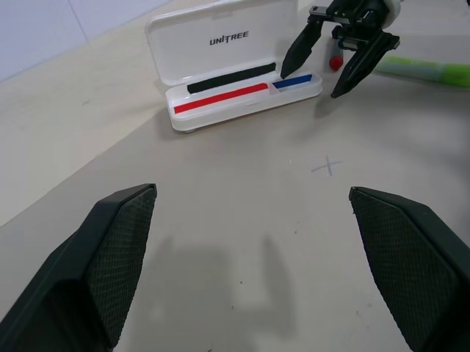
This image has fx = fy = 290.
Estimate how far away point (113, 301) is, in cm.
6.8
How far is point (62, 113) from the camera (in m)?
0.400
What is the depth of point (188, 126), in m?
0.320
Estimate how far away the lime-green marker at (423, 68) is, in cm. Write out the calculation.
True size ≈ 2.1 cm
Endpoints: (422, 79), (424, 61)
Apparent size = √((424 − 422)² + (79 − 61)²) = 18 px
Distance from the camera = focal length × true size ÷ apparent size = 290 × 2.1 ÷ 18 = 33.8 cm
